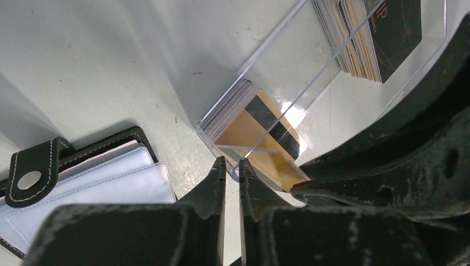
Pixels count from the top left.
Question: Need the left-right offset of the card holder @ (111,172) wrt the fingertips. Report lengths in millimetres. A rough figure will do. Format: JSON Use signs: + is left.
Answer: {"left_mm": 82}

